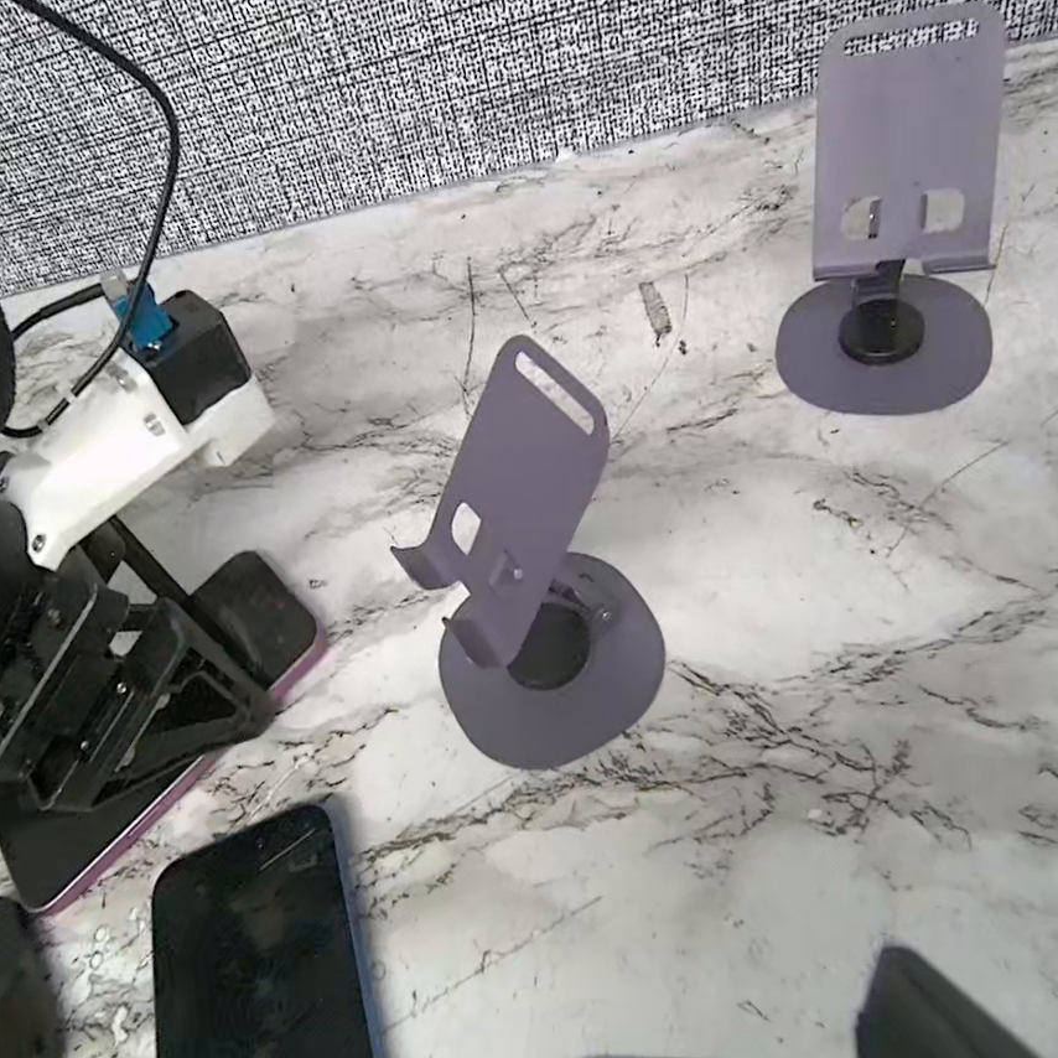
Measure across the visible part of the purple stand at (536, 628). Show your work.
Physical size ≈ 12.4 cm
Edges: (478, 402), (571, 761)
Size in the image = √((571 - 478)² + (761 - 402)²) = 371 px
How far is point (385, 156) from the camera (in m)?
0.54
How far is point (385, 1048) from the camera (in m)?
0.26
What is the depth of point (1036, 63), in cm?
44.9
